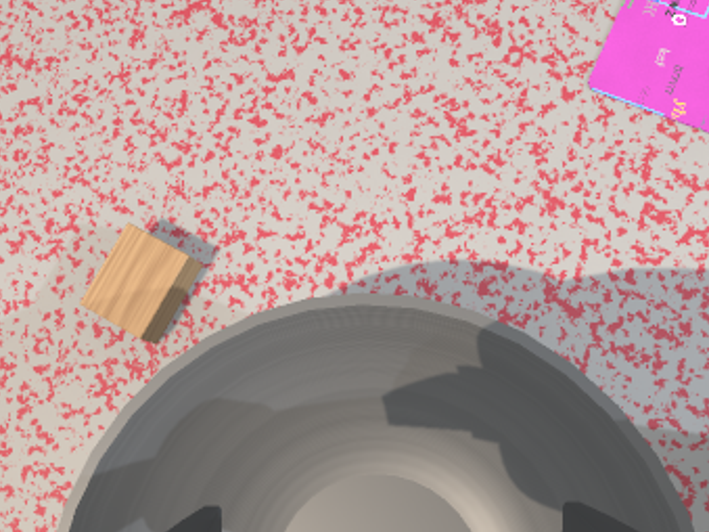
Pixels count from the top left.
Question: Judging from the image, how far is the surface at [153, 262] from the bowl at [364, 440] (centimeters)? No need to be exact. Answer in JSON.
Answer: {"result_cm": 9}

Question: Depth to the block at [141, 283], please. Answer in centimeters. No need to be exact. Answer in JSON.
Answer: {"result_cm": 23}

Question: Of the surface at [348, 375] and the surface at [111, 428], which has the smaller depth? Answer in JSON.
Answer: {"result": "surface at [111, 428]"}

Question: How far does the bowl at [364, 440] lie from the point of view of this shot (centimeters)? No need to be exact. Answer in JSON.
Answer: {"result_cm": 22}

